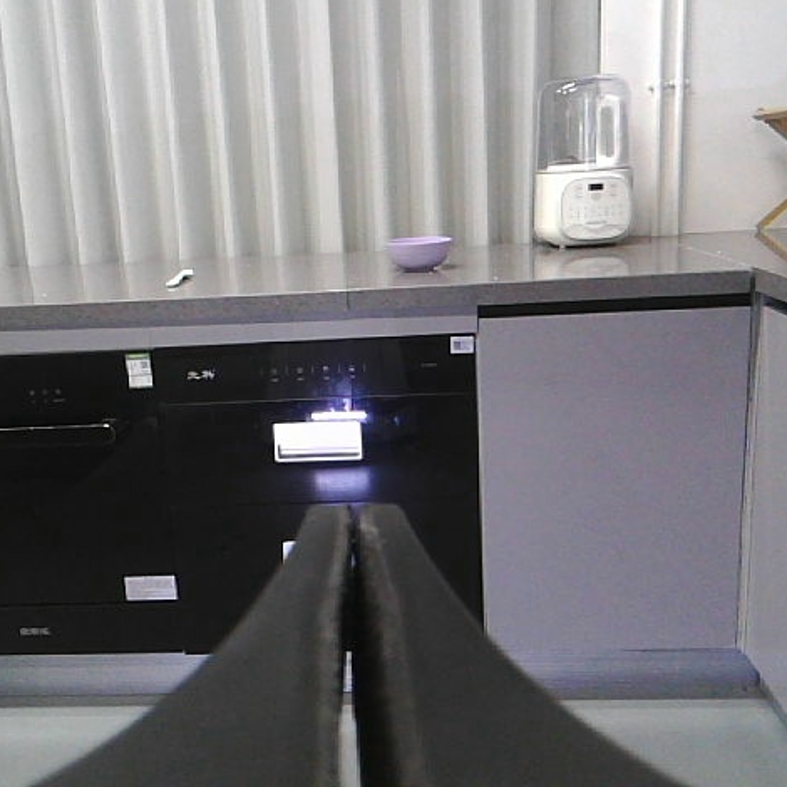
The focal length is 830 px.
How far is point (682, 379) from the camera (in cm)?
145.4
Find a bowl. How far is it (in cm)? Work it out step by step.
Pixel: (411, 252)
Edges: (389, 253), (446, 253)
Apparent span = 446 − 389 = 57 px
True span ≈ 10.9 cm
Distance = focal length × true span ÷ apparent span = 830 × 10.9 ÷ 57 = 158.7 cm
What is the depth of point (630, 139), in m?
1.947
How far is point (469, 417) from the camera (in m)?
1.501
